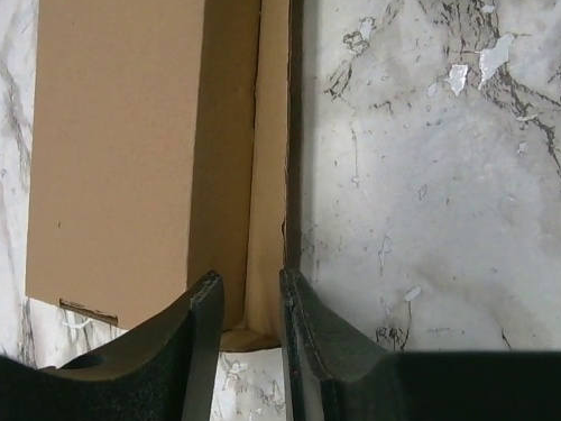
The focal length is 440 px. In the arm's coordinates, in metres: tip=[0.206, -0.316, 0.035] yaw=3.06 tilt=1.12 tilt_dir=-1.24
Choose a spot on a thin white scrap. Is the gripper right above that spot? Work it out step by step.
Thin white scrap: pixel (494, 57)
Where the gripper would land: (291, 279)
Gap right in the image ≈ 0.075 m
Gap up in the image ≈ 0.064 m
Image right, in the arm's axes = (cos(yaw), sin(yaw)) = (cos(3.06), sin(3.06)) = (-0.997, 0.082)
Image up, in the arm's axes = (-sin(yaw), cos(yaw)) = (-0.082, -0.997)
Move = gap right × image right + gap up × image up = 0.075 × (-0.997, 0.082) + 0.064 × (-0.082, -0.997) = (-0.080, -0.058) m
New position = tip + move = (0.206, -0.316) + (-0.080, -0.058) = (0.126, -0.374) m
Length of the move = √((-0.080)² + (-0.058)²) = 0.099 m
Lined up (within 0.02 m)? 0.099 ≥ 0.02, so no
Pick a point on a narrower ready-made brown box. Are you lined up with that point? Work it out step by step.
Narrower ready-made brown box: pixel (159, 155)
Where the gripper would land: (291, 279)
Gap right in the image ≈ -0.034 m
Gap up in the image ≈ 0.046 m
Image right, in the arm's axes = (cos(yaw), sin(yaw)) = (cos(3.06), sin(3.06)) = (-0.997, 0.082)
Image up, in the arm's axes = (-sin(yaw), cos(yaw)) = (-0.082, -0.997)
Move = gap right × image right + gap up × image up = -0.034 × (-0.997, 0.082) + 0.046 × (-0.082, -0.997) = (0.030, -0.049) m
New position = tip + move = (0.206, -0.316) + (0.030, -0.049) = (0.236, -0.365) m
Length of the move = √(0.030² + (-0.049)²) = 0.057 m
Lined up (within 0.02 m)? 0.057 ≥ 0.02, so no
